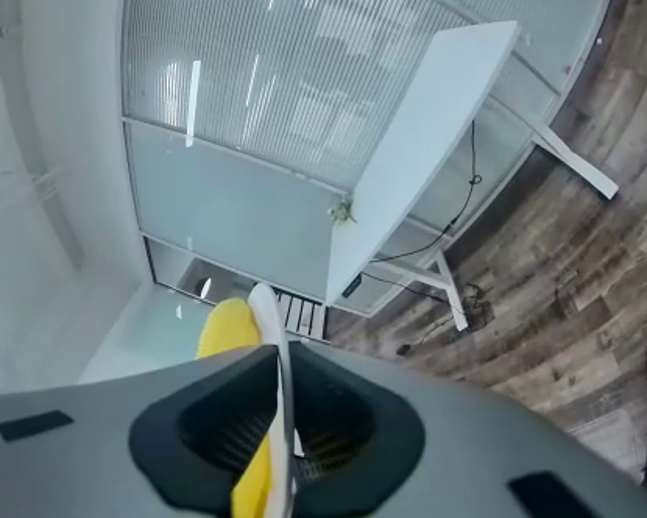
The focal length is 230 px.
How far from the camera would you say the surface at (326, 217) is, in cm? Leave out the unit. 157.8
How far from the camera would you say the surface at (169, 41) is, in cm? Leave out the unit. 77.8
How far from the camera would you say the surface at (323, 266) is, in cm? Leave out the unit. 192.1
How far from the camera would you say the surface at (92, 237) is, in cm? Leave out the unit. 204.2
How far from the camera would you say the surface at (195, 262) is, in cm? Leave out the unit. 303.4
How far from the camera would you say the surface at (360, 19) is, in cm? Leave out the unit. 76.6
